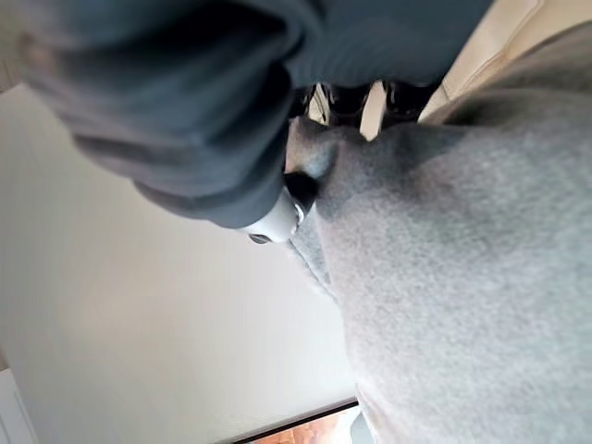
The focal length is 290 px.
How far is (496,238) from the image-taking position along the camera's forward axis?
0.315 feet

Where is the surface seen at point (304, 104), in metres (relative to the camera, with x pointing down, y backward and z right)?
(-0.048, -0.105, 0.008)

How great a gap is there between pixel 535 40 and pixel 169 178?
70.1 centimetres

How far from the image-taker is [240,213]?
79 mm

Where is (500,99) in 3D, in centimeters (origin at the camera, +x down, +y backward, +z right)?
(-4.4, -9.4, 7.1)

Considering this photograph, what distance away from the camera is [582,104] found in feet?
0.248

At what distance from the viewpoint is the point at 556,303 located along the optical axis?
9.0 cm

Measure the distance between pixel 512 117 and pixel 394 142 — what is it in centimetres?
3.4

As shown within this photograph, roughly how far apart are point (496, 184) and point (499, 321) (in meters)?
0.047

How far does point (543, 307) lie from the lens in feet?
0.302

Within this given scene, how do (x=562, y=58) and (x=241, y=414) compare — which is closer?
(x=562, y=58)

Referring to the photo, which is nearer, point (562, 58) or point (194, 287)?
point (562, 58)

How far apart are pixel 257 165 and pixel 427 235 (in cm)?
6.7

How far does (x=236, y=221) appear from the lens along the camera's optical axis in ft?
0.275

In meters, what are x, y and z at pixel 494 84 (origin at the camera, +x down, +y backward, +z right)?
(-0.054, -0.103, 0.076)

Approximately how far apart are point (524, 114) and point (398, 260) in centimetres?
5.7

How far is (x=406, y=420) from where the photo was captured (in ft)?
0.373

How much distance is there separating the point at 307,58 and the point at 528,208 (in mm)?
83

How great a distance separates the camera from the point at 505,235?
0.311 feet

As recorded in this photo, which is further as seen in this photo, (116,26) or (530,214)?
(530,214)

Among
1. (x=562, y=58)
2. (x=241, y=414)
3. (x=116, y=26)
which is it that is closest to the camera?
(x=116, y=26)

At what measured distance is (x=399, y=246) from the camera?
0.332 ft

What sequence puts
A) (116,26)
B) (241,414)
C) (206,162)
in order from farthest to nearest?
(241,414)
(206,162)
(116,26)
